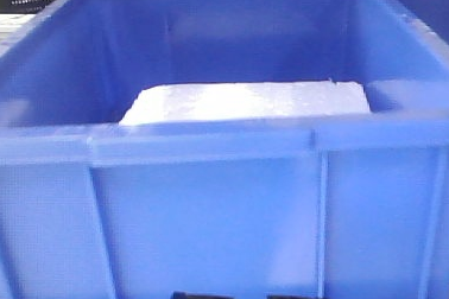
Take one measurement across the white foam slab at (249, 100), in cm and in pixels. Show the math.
Actual size ≈ 24.2 cm
Edge pixels: (132, 106), (365, 96)
Size in the image = √((365 - 132)² + (106 - 96)²) = 233 px
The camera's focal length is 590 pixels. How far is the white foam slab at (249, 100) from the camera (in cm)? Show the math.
Distance = focal length · actual size / size in the image = 590 · 24.2 / 233 = 61.3 cm
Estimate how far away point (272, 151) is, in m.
0.33
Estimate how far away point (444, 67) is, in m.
0.41
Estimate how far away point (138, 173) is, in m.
0.35
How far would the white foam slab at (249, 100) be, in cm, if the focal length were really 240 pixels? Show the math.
Distance = focal length · actual size / size in the image = 240 · 24.2 / 233 = 24.9 cm
